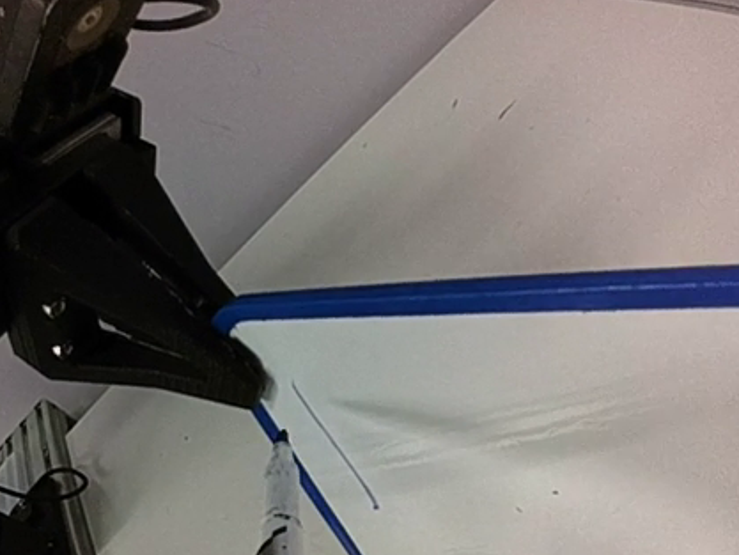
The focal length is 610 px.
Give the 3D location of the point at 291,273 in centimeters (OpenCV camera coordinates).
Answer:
(-6.8, -0.3, 53.1)

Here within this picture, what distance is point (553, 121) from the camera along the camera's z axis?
0.477 metres

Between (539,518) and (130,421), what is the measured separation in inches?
18.32

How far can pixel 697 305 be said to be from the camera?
3.57 inches

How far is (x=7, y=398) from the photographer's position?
21.76 inches

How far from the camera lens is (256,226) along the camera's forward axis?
2.035ft

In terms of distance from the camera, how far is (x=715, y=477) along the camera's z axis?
0.362 feet

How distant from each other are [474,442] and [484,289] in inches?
1.78

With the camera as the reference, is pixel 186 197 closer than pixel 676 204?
No

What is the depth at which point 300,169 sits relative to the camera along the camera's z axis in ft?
2.049

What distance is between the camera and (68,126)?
0.559 feet

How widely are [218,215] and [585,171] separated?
35.2 cm

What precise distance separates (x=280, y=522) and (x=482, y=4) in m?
0.677

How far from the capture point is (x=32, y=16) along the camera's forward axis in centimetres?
9.7

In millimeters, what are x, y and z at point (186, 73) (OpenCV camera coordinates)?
(-163, -192, 528)

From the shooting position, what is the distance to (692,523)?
0.396 feet

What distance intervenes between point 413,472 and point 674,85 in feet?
1.347

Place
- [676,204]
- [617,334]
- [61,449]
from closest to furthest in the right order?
1. [617,334]
2. [676,204]
3. [61,449]

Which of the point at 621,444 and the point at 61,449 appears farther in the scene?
the point at 61,449

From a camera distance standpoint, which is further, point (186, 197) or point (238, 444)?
point (186, 197)

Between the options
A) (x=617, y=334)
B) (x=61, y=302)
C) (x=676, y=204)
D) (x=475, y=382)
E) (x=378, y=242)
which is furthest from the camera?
(x=378, y=242)

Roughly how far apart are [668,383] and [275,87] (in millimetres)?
537

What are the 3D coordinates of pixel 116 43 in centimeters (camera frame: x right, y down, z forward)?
(-5.7, -5.6, 12.7)
